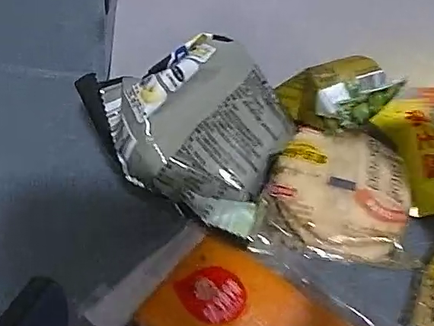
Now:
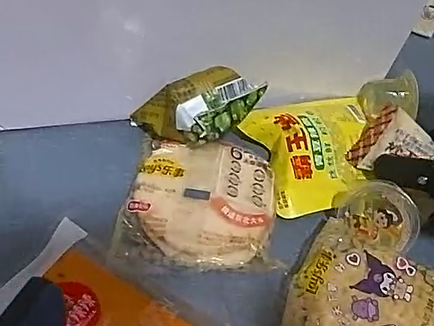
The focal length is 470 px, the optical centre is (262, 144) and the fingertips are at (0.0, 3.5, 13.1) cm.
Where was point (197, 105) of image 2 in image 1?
[338, 93]
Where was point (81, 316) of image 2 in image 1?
[227, 304]
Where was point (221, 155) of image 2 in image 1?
[361, 146]
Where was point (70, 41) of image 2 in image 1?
[218, 10]
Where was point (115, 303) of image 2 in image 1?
[260, 291]
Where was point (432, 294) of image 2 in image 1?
out of view
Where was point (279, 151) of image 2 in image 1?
[408, 148]
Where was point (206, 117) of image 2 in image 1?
[347, 106]
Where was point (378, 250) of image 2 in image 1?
out of view
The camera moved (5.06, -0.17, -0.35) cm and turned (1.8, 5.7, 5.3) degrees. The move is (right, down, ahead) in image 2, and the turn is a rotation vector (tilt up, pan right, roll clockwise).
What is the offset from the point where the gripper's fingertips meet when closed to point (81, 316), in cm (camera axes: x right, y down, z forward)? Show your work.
Match in image 1: (227, 304)
Lens distortion: too large to triangulate
Depth by eye ≈ 17.9 cm
Right of the camera ≈ -7.7 cm
Down from the camera ≈ 7.3 cm
Offset = (right, down, depth) − fingertips = (-7.7, 7.3, 17.9) − (0.0, 3.5, 13.1) = (-7.7, 3.8, 4.8) cm
Between the fingers? no
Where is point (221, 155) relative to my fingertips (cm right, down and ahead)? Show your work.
Match in image 1: (361, 146)
Lens distortion: small
Without the rotation = (361, 146) rotated by (-1.8, -5.7, -5.3) degrees = (314, 154)
Parallax in x = 314 − 221 = 93 px
Pixels from centre = 314 − 262 = 52 px
Depth = (focal length × move right − pixels from centre × move ahead) ÷ parallax = (470 × 5.06 − 52 × (-0.35)) ÷ 93 = (2378.2 − (-18.2)) ÷ 93 = 2396.4 ÷ 93 = 25.8 cm
Right of the camera = (x − centre x) × depth ÷ focal length = (221 − 262) × 25.8 ÷ 470 = -2.3 cm
Down from the camera = (y − centre y) × depth ÷ focal length = (155 − 144) × 25.8 ÷ 470 = 0.6 cm
Offset = (right, down, depth) − fingertips = (-2.3, 0.6, 25.8) − (0.0, 3.5, 13.1) = (-2.3, -2.9, 12.7) cm
Between the fingers? no
